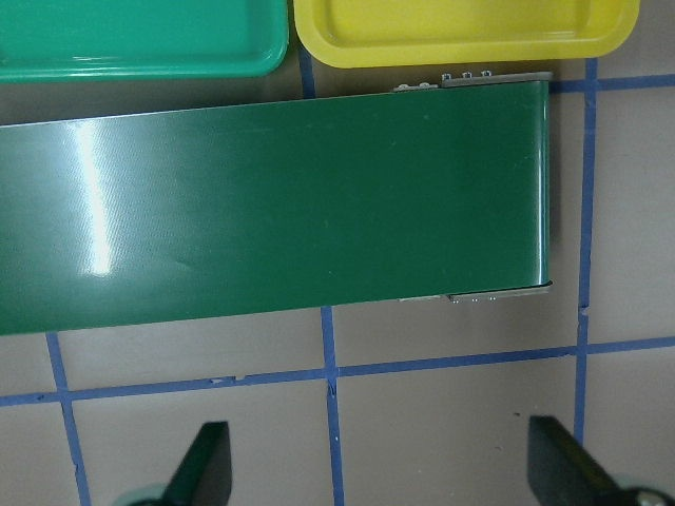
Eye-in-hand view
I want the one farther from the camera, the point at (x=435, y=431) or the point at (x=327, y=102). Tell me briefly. The point at (x=435, y=431) is the farther one.
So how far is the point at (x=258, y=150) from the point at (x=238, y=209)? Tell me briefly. Approximately 4.5 cm.
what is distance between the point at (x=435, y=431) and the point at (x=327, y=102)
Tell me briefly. My estimate is 32.3 cm.
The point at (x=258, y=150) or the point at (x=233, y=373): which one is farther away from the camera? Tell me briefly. The point at (x=233, y=373) lies farther out.
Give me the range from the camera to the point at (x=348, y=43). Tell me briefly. It's about 38.9 cm away.
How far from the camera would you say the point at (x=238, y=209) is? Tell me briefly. Close to 35.4 cm.
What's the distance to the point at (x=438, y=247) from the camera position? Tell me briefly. Estimated at 36.6 cm.
